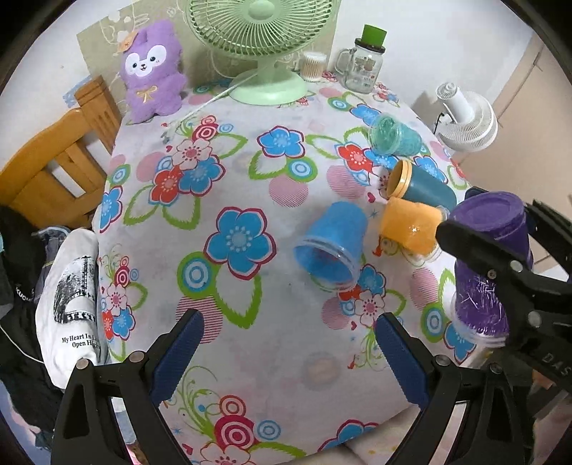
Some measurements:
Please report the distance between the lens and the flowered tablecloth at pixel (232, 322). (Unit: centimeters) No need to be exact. 23 cm.
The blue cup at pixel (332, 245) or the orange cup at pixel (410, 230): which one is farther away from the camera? The orange cup.
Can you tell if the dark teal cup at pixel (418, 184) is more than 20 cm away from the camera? Yes.
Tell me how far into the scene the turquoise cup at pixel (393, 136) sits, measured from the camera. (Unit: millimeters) 288 mm.
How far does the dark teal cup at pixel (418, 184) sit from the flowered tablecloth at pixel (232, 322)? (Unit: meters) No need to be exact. 0.30 m.
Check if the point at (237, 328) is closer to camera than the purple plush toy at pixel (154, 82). Yes.
